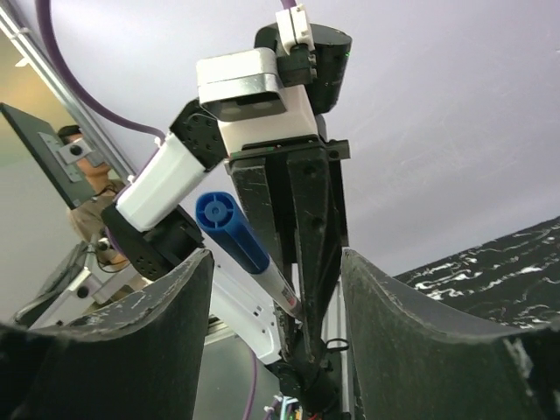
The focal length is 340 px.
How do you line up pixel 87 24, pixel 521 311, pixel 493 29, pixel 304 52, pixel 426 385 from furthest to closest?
pixel 87 24 → pixel 493 29 → pixel 521 311 → pixel 304 52 → pixel 426 385

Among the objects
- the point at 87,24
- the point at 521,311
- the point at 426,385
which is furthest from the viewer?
the point at 87,24

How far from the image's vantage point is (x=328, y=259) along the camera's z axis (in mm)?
220

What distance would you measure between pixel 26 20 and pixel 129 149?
30.4 centimetres

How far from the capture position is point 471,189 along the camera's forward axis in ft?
2.254

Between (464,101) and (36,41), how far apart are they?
0.844 meters

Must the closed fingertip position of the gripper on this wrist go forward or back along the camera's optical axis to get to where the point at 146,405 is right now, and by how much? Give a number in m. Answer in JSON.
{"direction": "back", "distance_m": 0.075}

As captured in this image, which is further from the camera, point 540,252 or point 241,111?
point 540,252

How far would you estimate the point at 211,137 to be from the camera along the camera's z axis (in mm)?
298

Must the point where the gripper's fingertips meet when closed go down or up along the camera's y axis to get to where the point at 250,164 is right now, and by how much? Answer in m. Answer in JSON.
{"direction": "up", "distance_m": 0.049}

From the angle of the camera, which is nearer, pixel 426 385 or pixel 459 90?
pixel 426 385

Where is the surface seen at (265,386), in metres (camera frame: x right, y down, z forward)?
(-0.035, 0.343, 0.677)

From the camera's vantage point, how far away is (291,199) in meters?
0.214

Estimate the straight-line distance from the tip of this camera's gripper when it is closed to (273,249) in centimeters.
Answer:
6.3

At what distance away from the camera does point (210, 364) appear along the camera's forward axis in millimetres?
823

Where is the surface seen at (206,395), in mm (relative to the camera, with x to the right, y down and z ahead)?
(-168, 395, 741)

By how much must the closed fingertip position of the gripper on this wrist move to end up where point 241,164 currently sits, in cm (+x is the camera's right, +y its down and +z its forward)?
(-2.3, -4.9, 5.5)

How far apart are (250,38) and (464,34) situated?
0.374 metres

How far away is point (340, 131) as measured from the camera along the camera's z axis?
0.680 m

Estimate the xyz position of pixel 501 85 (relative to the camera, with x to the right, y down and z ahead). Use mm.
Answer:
(387, -228, 601)

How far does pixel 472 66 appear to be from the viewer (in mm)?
595

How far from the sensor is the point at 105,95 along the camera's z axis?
72.4 cm

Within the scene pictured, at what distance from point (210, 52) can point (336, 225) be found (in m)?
0.562

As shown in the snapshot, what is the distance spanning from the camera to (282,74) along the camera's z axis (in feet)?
0.565

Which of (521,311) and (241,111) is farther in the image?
(521,311)

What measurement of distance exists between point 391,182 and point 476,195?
171 millimetres

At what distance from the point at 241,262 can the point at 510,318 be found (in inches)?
22.10
